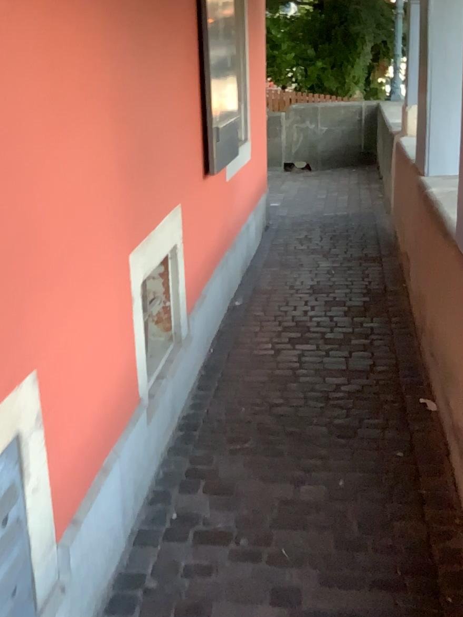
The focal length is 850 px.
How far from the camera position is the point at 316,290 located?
504 centimetres

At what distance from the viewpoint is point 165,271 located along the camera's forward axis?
3290 millimetres

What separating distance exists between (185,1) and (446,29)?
131cm

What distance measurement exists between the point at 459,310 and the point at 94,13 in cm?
145

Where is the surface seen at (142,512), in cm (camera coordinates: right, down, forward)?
(-28, 65, 266)

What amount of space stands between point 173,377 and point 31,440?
1724 mm

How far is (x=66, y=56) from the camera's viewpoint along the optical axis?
2073 millimetres

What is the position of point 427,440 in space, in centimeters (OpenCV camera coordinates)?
(70, 48, 308)

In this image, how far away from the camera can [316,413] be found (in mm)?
3382

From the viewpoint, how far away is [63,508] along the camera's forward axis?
1.97m

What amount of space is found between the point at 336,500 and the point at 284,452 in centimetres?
39

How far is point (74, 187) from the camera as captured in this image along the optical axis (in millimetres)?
2107

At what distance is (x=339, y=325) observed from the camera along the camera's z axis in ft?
14.4

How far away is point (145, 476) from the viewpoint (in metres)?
2.78

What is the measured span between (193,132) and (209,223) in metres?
0.60

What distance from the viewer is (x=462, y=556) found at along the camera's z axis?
239 centimetres

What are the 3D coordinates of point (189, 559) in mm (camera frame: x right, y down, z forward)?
(-120, 722, 2414)
